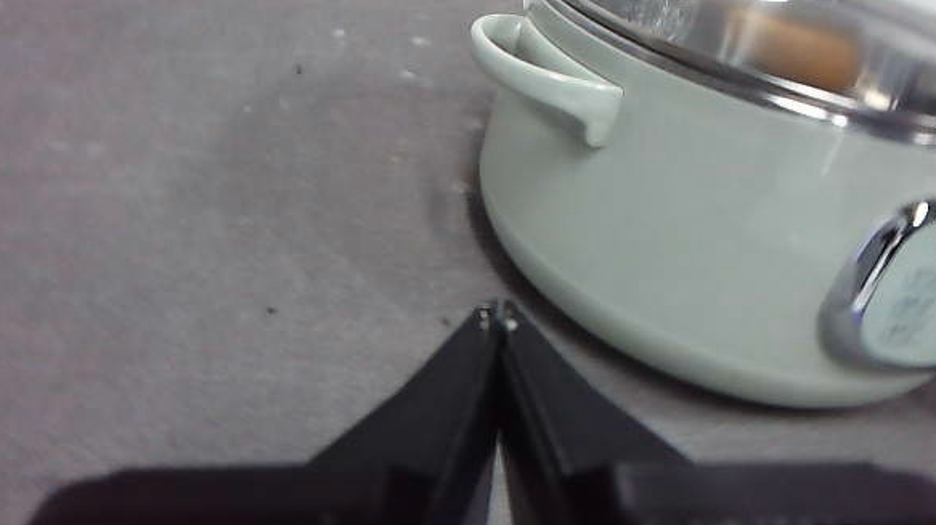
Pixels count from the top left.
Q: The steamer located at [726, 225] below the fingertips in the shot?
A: no
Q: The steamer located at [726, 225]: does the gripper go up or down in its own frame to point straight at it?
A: down
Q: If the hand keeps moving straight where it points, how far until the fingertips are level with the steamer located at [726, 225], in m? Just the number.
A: 0.108
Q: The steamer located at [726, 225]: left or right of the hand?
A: right
